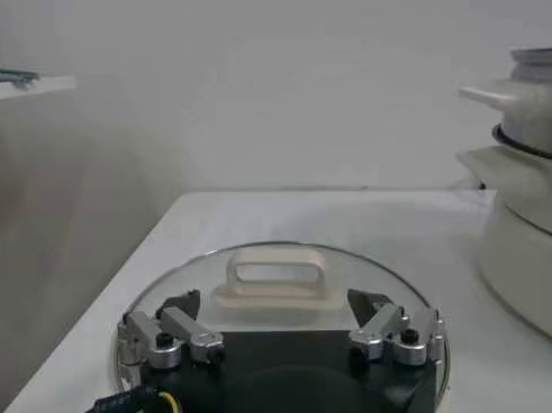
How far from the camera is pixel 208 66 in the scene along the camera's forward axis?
60.2cm

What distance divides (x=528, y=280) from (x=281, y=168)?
0.423 metres

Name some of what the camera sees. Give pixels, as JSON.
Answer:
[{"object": "handle", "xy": [273, 273]}]

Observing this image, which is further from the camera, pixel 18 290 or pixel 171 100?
pixel 18 290

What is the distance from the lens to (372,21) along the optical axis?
1.848 feet

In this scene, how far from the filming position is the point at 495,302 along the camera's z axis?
0.354 metres

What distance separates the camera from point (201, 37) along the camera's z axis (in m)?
0.586

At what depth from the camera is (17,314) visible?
2.742 feet

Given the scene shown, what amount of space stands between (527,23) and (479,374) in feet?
1.694

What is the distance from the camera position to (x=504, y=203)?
1.108 feet

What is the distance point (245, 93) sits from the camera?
2.020ft

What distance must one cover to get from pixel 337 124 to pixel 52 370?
1.700 feet

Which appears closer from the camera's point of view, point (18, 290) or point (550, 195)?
point (550, 195)

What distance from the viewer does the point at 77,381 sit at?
275 mm

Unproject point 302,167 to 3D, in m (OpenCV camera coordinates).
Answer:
(0.046, -0.068, 0.659)

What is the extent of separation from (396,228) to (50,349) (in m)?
0.870

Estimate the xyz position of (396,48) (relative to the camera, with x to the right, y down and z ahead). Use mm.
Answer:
(181, -239, 576)

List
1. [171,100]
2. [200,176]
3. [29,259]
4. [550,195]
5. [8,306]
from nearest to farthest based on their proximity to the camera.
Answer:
[550,195]
[171,100]
[200,176]
[29,259]
[8,306]
